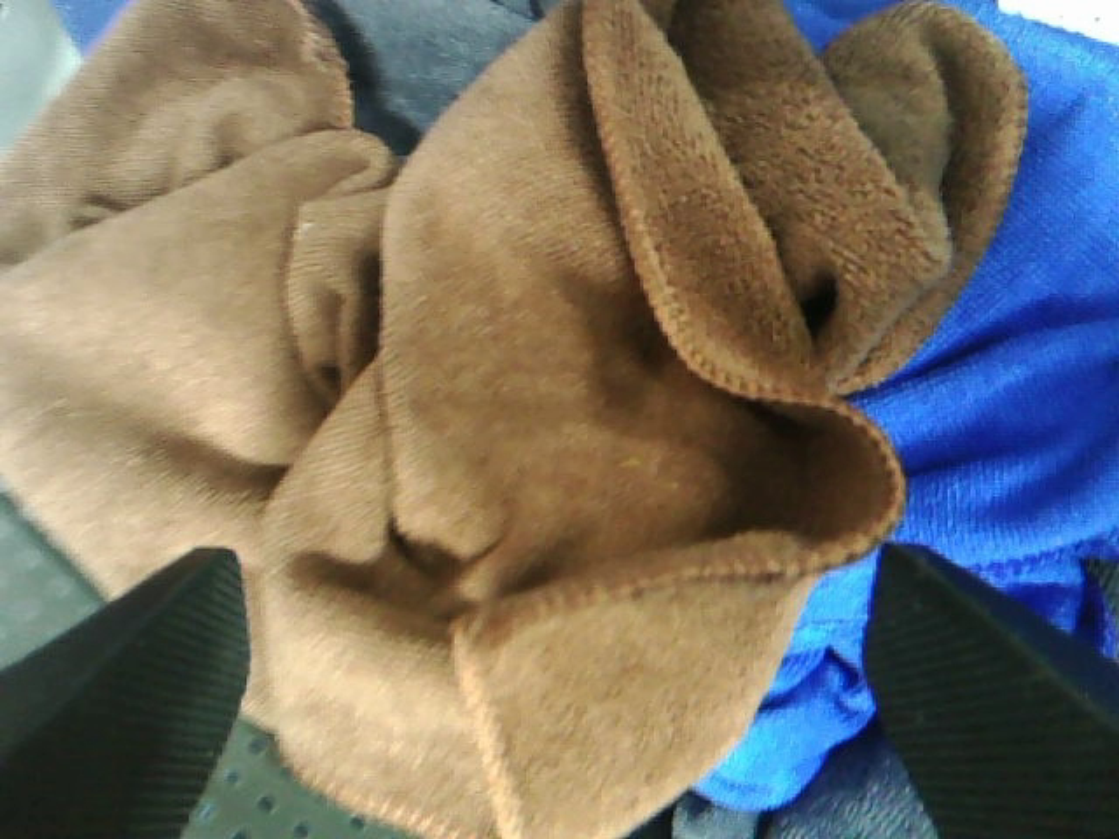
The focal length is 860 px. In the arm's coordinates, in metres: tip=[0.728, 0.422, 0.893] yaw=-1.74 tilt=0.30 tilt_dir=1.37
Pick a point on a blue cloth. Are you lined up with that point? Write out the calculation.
Blue cloth: at (1014, 383)
Where the gripper would land: (623, 472)
Gap right in the image ≈ 0.067 m
Gap up in the image ≈ 0.019 m
Image right, in the arm's axes = (cos(yaw), sin(yaw)) = (cos(-1.74), sin(-1.74)) = (-0.168, -0.986)
Image up, in the arm's axes = (-sin(yaw), cos(yaw)) = (0.986, -0.168)
Move = gap right · image right + gap up · image up = 0.067 · (-0.168, -0.986) + 0.019 · (0.986, -0.168) = (0.007, -0.069) m
Target = tip + move = (0.728, 0.422) + (0.007, -0.069) = (0.735, 0.353) m
Length of the move = √(0.007² + (-0.069)²) = 0.069 m
Lined up (within 0.02 m)? 0.069 ≥ 0.02, so no
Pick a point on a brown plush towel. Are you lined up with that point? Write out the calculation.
Brown plush towel: at (525, 420)
Where the gripper would land: (623, 472)
Gap right in the image ≈ -0.020 m
Gap up in the image ≈ 0.007 m
Image right, in the arm's axes = (cos(yaw), sin(yaw)) = (cos(-1.74), sin(-1.74)) = (-0.168, -0.986)
Image up, in the arm's axes = (-sin(yaw), cos(yaw)) = (0.986, -0.168)
Move = gap right · image right + gap up · image up = -0.020 · (-0.168, -0.986) + 0.007 · (0.986, -0.168) = (0.010, 0.019) m
Target = tip + move = (0.728, 0.422) + (0.010, 0.019) = (0.738, 0.441) m
Length of the move = √(0.010² + 0.019²) = 0.021 m
Lined up (within 0.02 m)? 0.021 ≥ 0.02, so no
